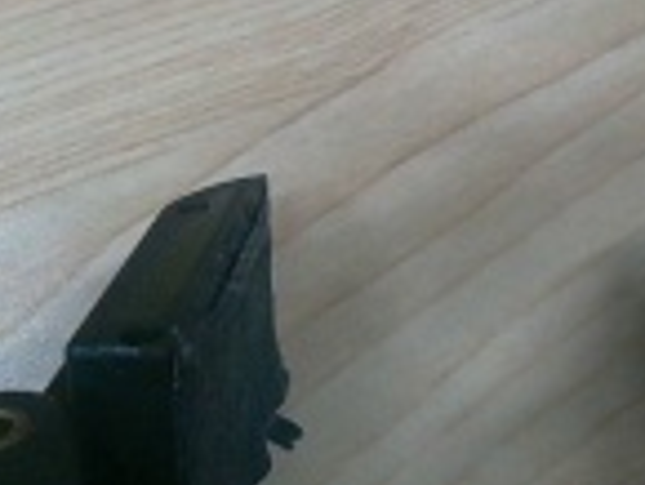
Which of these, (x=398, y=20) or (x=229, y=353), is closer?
(x=229, y=353)

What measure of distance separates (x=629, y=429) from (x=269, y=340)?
41 mm

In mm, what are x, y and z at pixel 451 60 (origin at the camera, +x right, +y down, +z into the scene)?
(17, -24, 128)

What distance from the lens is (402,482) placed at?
0.339ft

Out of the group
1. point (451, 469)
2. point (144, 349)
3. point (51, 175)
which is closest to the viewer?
point (144, 349)

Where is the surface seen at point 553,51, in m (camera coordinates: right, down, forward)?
(0.031, -0.026, 0.128)

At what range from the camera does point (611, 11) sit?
130 millimetres

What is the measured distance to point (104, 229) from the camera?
12.0cm

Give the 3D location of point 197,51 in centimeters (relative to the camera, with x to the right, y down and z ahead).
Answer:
(-1.6, -2.6, 13.1)

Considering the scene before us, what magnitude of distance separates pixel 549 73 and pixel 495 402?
0.05 metres

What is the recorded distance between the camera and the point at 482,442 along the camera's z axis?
0.10 metres

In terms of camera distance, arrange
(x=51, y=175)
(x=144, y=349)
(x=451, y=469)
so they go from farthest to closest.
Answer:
(x=51, y=175) → (x=451, y=469) → (x=144, y=349)

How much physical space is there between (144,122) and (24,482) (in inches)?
2.78

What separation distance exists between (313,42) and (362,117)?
0.56 inches

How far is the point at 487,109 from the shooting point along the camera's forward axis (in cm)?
12.4

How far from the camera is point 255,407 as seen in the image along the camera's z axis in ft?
0.28

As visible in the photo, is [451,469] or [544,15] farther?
[544,15]

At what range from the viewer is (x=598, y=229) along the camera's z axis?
0.378 feet

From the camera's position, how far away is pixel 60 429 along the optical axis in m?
0.07

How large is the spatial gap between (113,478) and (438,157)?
6.5 centimetres

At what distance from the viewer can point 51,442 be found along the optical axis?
0.219ft

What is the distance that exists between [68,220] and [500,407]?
57 mm

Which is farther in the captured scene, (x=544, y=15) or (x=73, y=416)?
(x=544, y=15)
